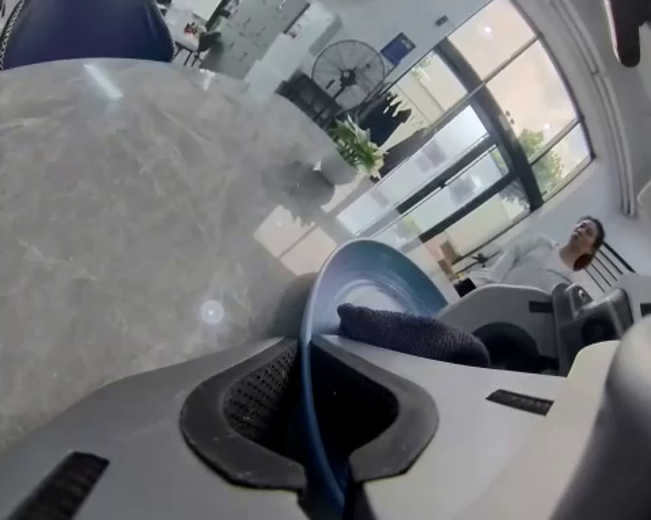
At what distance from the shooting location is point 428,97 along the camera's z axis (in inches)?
95.43

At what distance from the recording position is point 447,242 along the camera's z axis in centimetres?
352.7

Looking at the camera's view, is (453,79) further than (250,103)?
Yes

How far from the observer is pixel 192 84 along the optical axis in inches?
6.75

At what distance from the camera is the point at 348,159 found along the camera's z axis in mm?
272

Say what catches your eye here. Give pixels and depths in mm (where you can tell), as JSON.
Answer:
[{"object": "small green plant", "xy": [354, 145], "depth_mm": 263}, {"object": "round grey table", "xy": [87, 204]}, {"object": "fan", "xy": [345, 71]}, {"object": "blue chair", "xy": [84, 12]}]

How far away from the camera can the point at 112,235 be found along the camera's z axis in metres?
0.068

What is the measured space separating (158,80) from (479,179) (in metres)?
4.318

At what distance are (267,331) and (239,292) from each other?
1.12 inches

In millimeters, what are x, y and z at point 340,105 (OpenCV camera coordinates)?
(266, -2159, 2419)

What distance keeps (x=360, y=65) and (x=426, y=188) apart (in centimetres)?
224.8

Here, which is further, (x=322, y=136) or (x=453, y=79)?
(x=453, y=79)

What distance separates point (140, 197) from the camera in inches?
3.41

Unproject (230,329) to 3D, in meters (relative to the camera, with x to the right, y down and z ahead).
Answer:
(-0.049, 0.038, 0.099)

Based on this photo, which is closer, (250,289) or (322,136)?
(250,289)

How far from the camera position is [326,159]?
0.282 m

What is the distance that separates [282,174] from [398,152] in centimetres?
320.9

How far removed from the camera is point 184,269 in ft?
0.307
